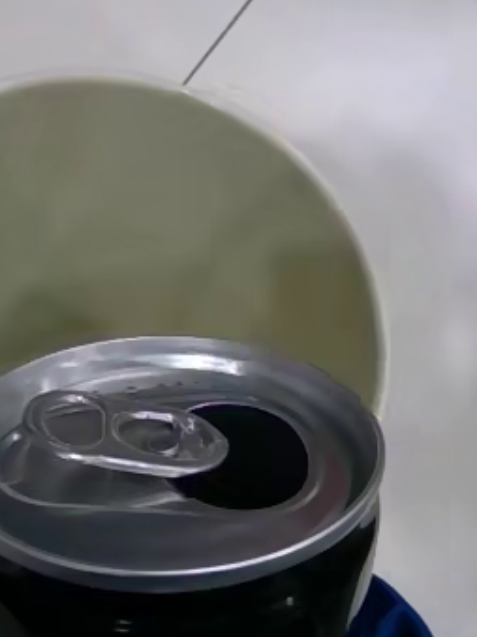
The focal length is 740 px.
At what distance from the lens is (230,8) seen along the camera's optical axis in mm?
604

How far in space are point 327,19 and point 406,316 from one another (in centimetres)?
26.3

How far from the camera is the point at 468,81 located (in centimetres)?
62.0

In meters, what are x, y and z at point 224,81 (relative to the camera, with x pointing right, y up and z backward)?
(-0.012, 0.183, -0.577)

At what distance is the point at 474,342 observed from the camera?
0.535 meters

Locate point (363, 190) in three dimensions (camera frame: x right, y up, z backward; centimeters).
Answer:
(9.3, 9.5, -56.4)

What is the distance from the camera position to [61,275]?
0.403 meters

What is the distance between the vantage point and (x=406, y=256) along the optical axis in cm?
55.0

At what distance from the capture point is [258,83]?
582 millimetres

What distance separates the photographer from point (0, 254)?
13.94 inches

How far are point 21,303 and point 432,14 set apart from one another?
0.443 meters

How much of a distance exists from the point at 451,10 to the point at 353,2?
8.5 centimetres

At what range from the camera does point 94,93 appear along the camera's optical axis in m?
0.288

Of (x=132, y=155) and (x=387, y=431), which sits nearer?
(x=132, y=155)

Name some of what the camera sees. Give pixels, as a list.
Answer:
- can (166, 555)

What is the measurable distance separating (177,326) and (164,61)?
0.250m

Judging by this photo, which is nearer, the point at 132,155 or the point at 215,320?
the point at 132,155

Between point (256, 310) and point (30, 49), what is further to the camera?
point (30, 49)
